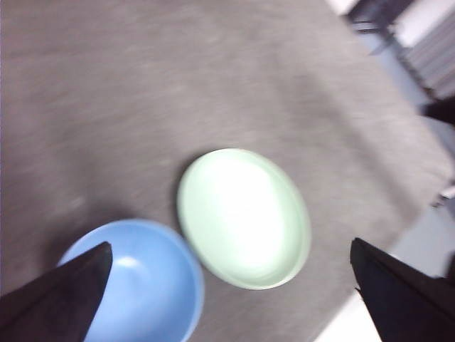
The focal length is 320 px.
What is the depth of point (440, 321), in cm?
7.5
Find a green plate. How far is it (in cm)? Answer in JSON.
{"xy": [244, 216], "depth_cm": 46.0}
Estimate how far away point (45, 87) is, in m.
0.408
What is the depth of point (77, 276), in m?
0.098
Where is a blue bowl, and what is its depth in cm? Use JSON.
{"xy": [152, 301], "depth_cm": 35.2}
